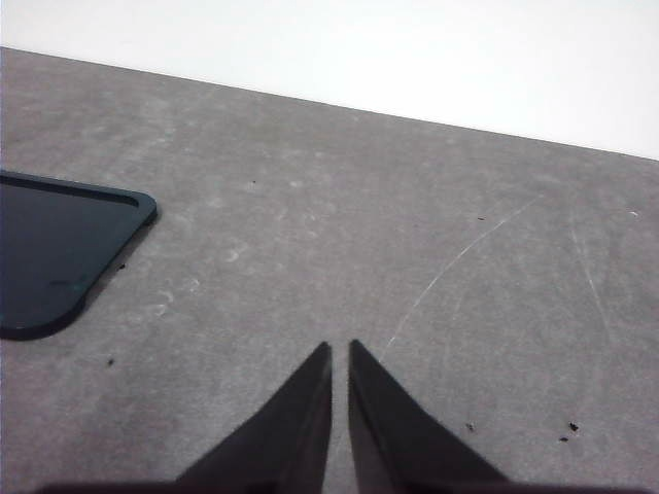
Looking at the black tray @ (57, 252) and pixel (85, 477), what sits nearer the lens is pixel (85, 477).
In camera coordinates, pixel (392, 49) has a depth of 62.0 cm.
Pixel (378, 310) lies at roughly 32.1 cm from the camera.
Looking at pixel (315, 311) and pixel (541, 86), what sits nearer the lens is pixel (315, 311).
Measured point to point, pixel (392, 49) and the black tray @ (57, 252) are 48.2 cm apart.
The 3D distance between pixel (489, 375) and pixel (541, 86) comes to 48.6 cm.
